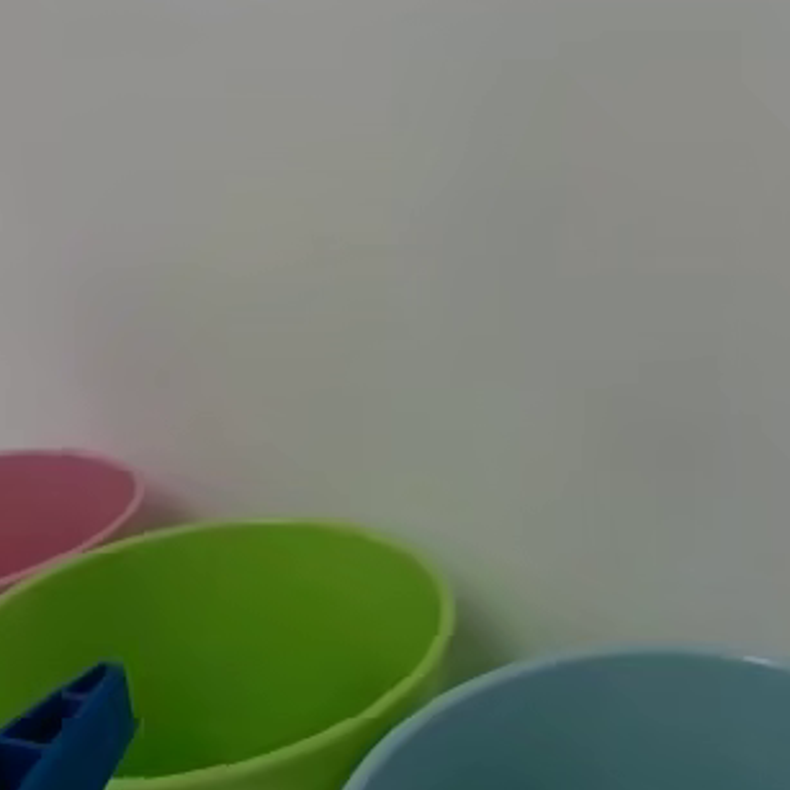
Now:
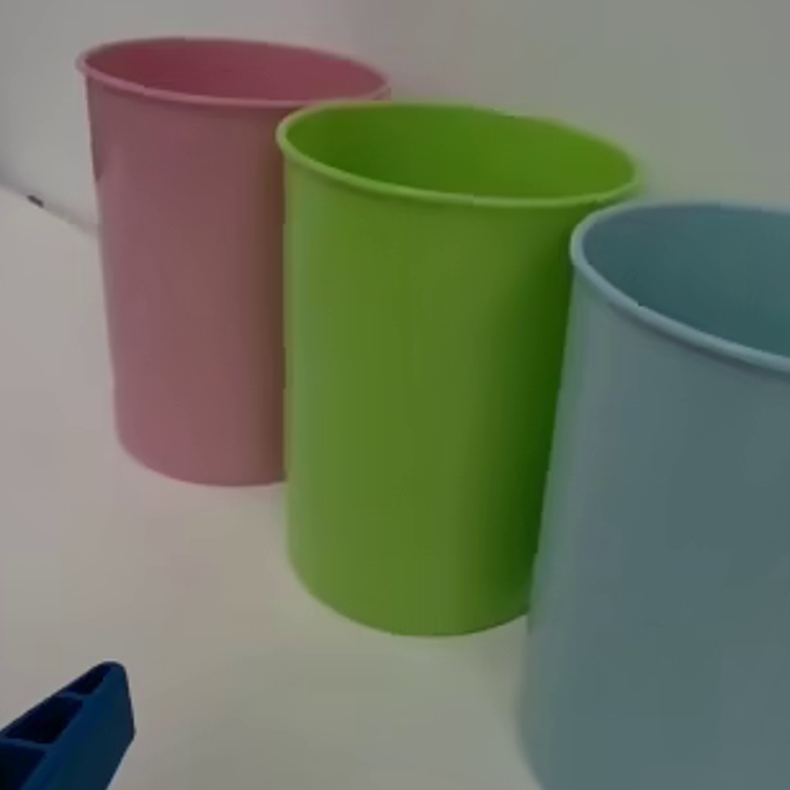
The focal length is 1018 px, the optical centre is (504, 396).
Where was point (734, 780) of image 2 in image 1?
out of view
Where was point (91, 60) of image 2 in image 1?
out of view
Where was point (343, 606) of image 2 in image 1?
out of view
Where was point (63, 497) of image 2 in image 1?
out of view
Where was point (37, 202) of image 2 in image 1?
out of view
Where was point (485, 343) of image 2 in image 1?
out of view
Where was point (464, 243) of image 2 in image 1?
out of view
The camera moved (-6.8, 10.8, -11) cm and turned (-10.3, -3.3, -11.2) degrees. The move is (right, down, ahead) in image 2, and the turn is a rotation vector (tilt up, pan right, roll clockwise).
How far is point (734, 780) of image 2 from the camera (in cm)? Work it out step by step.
In image 1: out of view, so can't triangulate
Estimated depth: about 36.5 cm
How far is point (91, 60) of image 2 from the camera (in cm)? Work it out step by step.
In image 1: out of view, so can't triangulate
Estimated depth: about 52.8 cm
